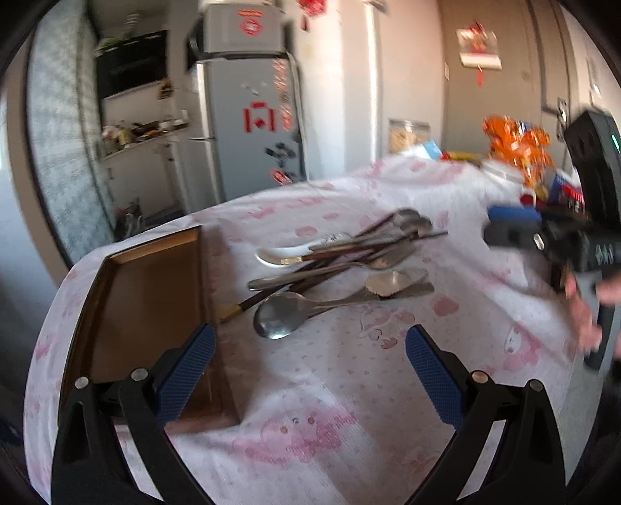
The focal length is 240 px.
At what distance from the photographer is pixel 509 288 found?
20.7 cm

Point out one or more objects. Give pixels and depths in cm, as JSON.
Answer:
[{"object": "empty brown wooden tray", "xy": [151, 288], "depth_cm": 24.4}, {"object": "big steel spoon", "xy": [280, 319], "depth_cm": 20.8}, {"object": "white ceramic spoon", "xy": [287, 255], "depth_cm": 28.4}]

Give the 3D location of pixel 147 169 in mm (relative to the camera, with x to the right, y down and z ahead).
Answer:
(-1343, -729, 1568)

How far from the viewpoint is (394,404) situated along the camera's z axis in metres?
0.139

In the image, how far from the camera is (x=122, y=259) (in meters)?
0.285

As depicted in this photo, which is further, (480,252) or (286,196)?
(286,196)

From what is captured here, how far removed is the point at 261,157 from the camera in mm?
884

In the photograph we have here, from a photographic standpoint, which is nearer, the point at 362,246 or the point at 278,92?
the point at 362,246

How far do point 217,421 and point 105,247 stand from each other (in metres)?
0.415

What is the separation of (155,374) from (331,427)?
12.2 centimetres

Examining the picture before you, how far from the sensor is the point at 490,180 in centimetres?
26.5

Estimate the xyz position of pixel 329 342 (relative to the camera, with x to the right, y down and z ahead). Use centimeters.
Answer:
(1.8, 7.1, 19.2)

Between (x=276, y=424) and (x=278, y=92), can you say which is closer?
(x=276, y=424)

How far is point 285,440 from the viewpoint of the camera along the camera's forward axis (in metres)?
0.124

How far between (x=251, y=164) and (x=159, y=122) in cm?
155.2

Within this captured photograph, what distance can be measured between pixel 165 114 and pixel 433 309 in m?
2.571

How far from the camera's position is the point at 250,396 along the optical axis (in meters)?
0.153

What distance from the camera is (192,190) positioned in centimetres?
115.1
